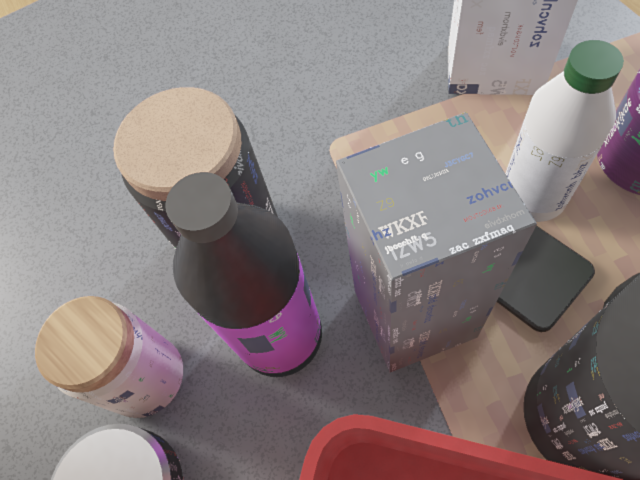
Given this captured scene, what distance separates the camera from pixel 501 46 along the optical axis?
465 mm

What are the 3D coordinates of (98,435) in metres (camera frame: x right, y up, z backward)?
(-0.152, -0.135, -0.389)

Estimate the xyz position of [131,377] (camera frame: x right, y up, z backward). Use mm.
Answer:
(-118, -86, -355)

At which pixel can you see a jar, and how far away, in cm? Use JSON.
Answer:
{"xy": [108, 358], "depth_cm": 33.7}

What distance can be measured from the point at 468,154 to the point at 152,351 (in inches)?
9.41

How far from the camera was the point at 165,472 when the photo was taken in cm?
37.5

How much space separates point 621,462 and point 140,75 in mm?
525

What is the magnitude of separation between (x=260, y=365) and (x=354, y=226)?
0.144 meters

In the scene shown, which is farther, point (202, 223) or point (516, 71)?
point (516, 71)

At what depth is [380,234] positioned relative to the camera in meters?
0.261

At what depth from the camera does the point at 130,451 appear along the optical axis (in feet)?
1.253

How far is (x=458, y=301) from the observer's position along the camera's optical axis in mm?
319

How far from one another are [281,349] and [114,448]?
13.6 centimetres

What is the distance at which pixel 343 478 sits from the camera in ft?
1.277

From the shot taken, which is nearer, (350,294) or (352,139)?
(350,294)

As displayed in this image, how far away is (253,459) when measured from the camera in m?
0.405

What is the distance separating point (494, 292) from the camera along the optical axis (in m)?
0.330

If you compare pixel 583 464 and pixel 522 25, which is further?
pixel 522 25

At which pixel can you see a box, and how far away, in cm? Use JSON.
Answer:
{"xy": [430, 237], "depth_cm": 25.7}
